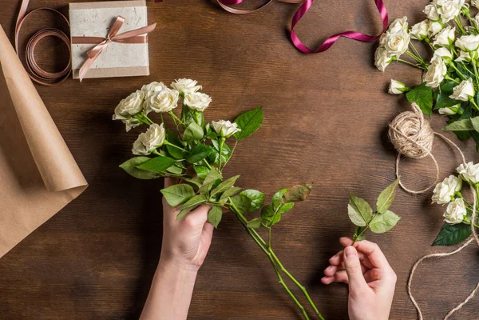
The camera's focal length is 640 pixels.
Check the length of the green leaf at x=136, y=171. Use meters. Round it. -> That's around 0.06 meters.
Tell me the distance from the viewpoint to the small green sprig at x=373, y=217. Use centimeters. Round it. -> 99 centimeters, roughly.
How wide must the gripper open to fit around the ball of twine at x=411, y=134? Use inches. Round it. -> Looks like 3 inches.
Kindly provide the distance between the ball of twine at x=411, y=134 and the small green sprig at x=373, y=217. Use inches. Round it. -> That's roughly 6 inches.
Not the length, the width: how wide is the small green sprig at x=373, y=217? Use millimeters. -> 78 millimeters or so.
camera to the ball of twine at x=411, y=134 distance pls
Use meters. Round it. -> 1.01 meters, roughly.
